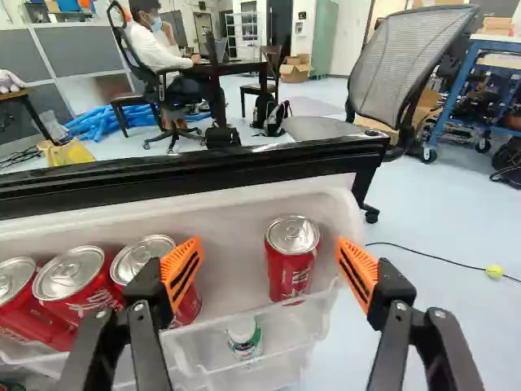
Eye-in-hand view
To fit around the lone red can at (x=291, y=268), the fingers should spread 0.051 m.
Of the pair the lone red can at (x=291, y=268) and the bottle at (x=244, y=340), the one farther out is the bottle.
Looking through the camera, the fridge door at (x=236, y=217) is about 0.203 m away.
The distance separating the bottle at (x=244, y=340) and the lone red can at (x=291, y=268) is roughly 0.171 m.
